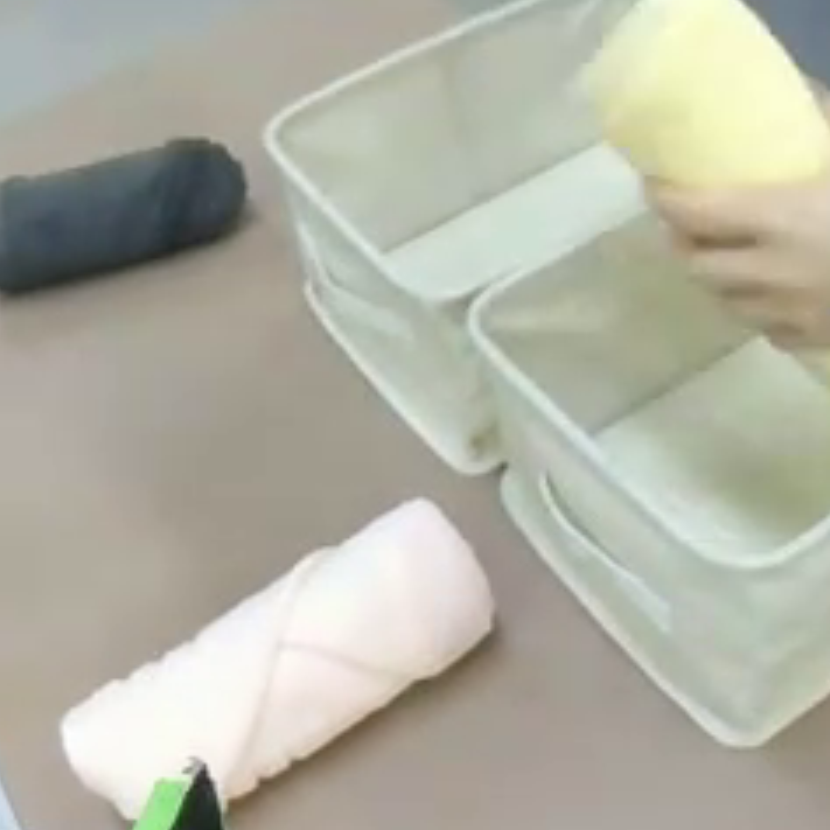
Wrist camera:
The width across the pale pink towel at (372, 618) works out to 7.8 centimetres.
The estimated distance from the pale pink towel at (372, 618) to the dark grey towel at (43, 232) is 43.9 centimetres.
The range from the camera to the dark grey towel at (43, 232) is 84.9 centimetres.
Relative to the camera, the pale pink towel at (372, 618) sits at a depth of 60.0 centimetres.
